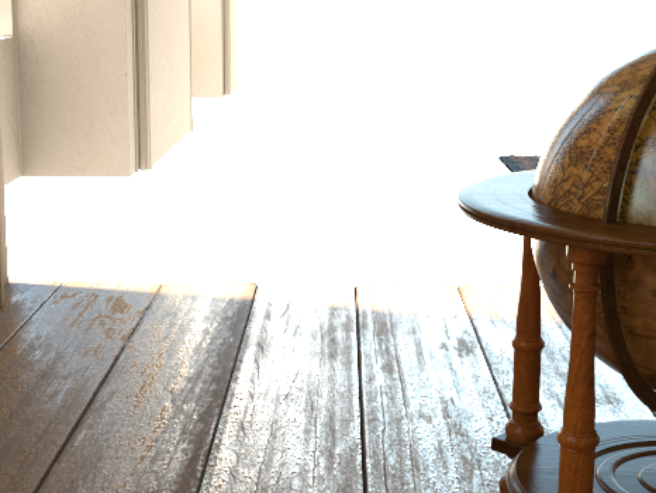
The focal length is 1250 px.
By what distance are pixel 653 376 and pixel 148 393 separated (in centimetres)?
224

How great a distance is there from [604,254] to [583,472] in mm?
502

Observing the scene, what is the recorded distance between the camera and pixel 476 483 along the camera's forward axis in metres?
3.89

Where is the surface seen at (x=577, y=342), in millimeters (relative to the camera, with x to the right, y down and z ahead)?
(553, 214, 2801)

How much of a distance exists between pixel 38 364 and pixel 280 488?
163 cm

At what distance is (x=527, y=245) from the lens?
356cm

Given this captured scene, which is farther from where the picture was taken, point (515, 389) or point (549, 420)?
point (549, 420)

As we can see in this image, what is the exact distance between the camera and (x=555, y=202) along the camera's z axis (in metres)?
3.00

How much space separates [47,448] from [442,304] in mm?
2513

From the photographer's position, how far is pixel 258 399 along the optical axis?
4646mm

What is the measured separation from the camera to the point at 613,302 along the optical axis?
2860 mm

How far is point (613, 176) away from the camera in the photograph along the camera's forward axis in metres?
2.79

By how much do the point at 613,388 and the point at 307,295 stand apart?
1.88 meters

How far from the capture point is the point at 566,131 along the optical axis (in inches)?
120

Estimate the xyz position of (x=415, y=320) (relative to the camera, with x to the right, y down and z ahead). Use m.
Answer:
(0.41, 0.34, 5.81)

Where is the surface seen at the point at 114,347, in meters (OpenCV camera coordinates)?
(-0.91, 0.43, 5.30)

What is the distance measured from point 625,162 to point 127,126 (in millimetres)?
7732

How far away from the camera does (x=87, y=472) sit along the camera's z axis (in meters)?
3.91

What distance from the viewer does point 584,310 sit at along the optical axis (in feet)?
9.13
